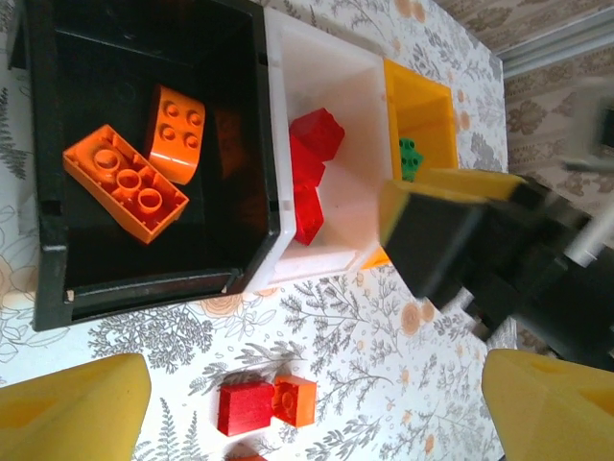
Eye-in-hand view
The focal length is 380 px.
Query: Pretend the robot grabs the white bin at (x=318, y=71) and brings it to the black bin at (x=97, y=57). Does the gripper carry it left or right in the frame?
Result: left
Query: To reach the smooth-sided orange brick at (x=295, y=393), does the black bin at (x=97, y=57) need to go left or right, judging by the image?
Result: right
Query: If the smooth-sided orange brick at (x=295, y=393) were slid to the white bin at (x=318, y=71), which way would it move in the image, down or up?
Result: up
